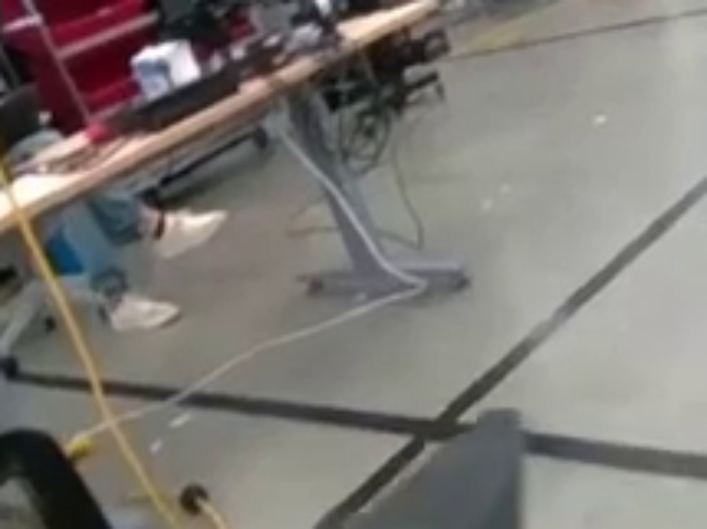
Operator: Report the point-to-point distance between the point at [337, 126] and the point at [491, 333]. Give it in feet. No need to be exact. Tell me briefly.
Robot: Taking depth into account, the point at [337, 126] and the point at [491, 333] are 3 ft apart.
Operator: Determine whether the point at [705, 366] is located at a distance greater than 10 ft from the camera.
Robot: No.
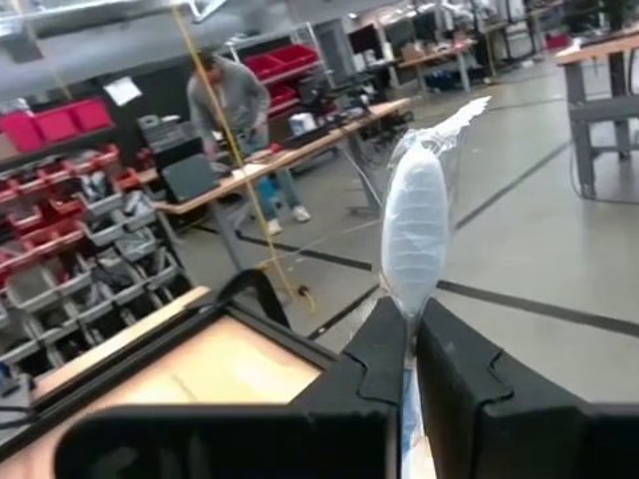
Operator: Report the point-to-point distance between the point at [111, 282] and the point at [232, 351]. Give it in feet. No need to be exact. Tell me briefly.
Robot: Taking depth into account, the point at [111, 282] and the point at [232, 351] are 6 ft apart.
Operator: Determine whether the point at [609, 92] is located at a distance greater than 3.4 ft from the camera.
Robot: Yes.
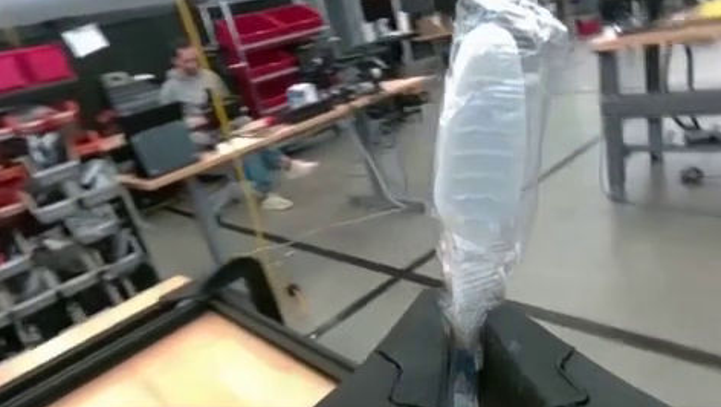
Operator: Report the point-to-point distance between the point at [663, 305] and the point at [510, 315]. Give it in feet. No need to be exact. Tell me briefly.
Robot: Taking depth into account, the point at [663, 305] and the point at [510, 315] are 6 ft apart.
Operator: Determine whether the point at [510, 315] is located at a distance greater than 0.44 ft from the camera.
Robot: No.
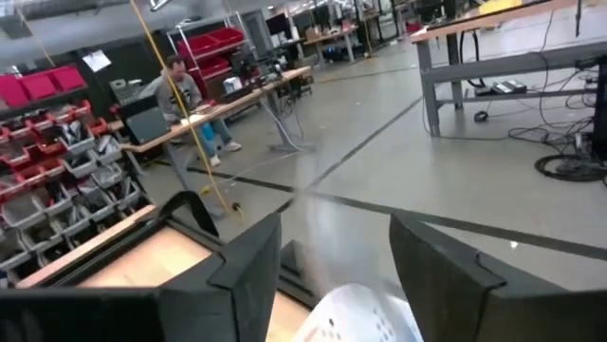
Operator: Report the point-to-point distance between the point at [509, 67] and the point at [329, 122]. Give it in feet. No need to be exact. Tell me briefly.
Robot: Taking depth into account, the point at [509, 67] and the point at [329, 122] are 7 ft apart.
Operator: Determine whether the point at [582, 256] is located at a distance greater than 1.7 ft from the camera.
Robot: Yes.
